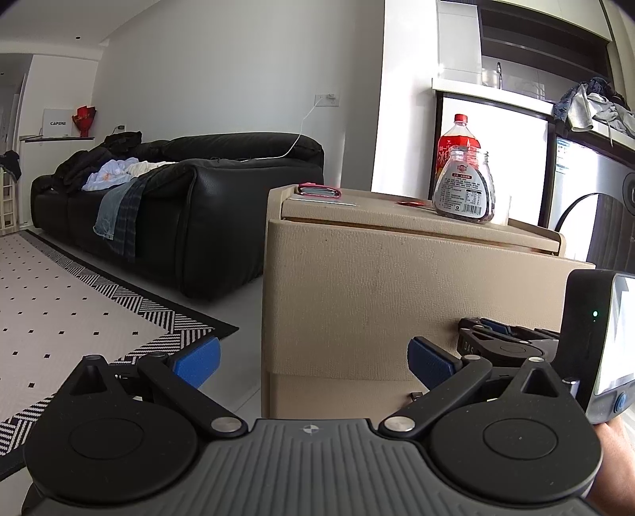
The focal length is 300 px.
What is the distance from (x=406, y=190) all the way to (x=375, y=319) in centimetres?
111.6

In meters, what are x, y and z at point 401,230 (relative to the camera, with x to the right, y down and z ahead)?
(0.104, -0.042, 0.341)

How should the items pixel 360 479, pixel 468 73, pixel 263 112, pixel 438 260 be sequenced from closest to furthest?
pixel 360 479, pixel 438 260, pixel 468 73, pixel 263 112

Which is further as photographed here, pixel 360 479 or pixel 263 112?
pixel 263 112

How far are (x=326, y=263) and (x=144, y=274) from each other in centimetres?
107.7

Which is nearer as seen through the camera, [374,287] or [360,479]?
[360,479]

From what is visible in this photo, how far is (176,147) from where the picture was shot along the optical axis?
1.92 metres

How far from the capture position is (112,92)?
8.498 ft

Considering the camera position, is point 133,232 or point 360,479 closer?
point 360,479

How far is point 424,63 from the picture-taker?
1048mm

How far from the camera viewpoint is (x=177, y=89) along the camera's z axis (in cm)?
217.0

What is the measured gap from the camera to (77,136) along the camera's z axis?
2.88 metres

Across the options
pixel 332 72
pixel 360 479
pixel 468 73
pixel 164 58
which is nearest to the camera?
pixel 360 479

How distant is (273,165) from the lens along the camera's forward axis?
4.048 ft

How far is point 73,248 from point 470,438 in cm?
213.1

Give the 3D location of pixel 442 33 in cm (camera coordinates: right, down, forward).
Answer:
(71.4, -128.1, 114.3)

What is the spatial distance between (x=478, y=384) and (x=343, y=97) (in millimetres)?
1967

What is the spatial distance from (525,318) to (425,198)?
3.454 ft

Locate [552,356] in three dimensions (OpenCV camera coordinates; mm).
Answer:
(160, 61, 143)

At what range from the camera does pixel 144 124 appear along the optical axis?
2429 mm

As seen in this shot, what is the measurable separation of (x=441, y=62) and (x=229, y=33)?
1737 millimetres

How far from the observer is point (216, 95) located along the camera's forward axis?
203.2 cm

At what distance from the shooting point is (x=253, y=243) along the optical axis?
1.10 meters
